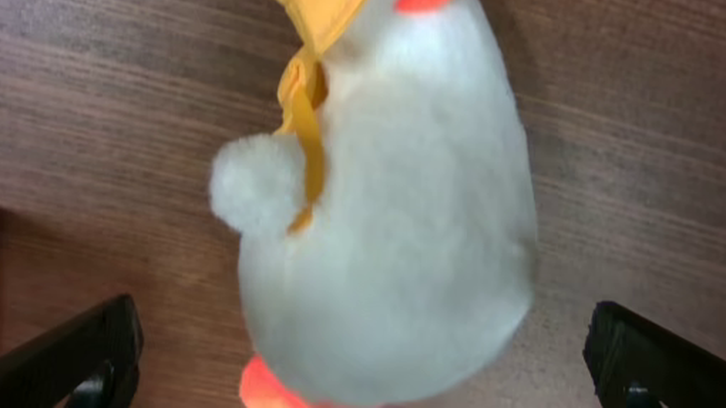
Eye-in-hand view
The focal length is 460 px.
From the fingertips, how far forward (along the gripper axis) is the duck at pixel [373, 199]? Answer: 0.4 inches.
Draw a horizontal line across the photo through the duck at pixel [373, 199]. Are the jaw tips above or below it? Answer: Below.
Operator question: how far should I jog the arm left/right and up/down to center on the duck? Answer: Right by 0.0 inches / up by 0.9 inches.
